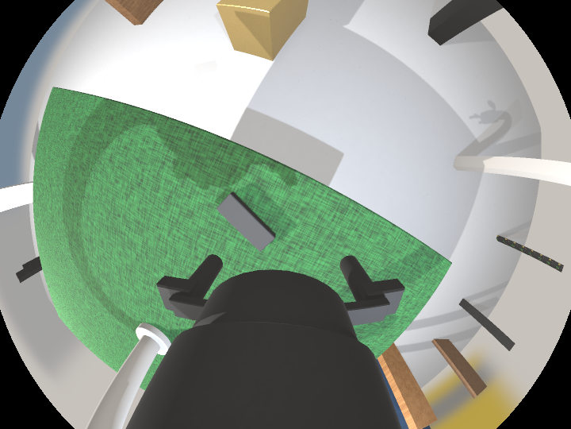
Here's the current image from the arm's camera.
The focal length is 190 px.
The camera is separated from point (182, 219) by 9 in.
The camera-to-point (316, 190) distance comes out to 9 in.
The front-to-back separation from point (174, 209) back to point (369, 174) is 34 in.
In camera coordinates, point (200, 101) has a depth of 38 in.
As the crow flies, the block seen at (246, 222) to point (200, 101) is 46 in.
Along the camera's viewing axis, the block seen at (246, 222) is 9 in out.
